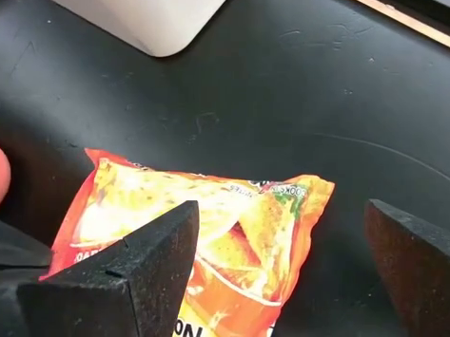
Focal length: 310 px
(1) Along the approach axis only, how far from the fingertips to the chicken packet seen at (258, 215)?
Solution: 0.031 m.
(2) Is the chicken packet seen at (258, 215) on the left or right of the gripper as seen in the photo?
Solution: Left.
